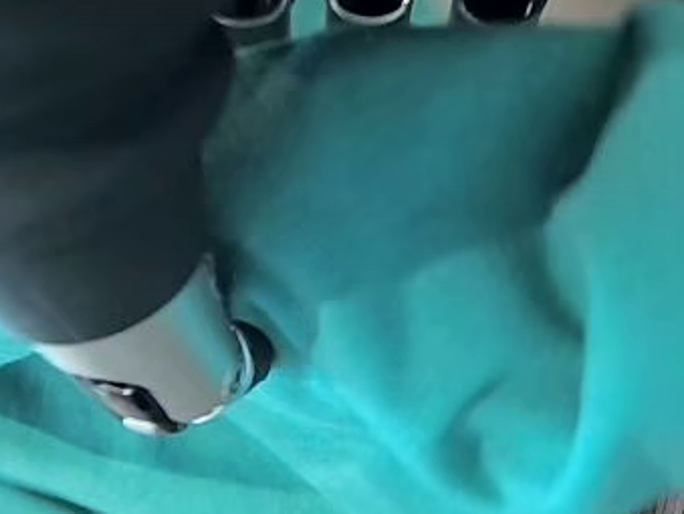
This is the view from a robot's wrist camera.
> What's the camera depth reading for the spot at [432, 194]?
Around 4.6 inches.
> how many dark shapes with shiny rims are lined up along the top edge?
There are three of them.
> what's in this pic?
A wrist-cam close-up of rumpled teal fabric with a dark grey and silver rounded part over it on the left.
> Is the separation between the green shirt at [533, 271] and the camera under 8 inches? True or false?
True.
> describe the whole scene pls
Bright teal cloth fills most of the view, bunched into soft folds with a darker shaded area in the upper middle. A dark cylinder-like part with a silver end comes in from the left, and a few black shapes with shiny rims poke in at the top. The image is a bit blurry, and only small bits of the background show at the corners.
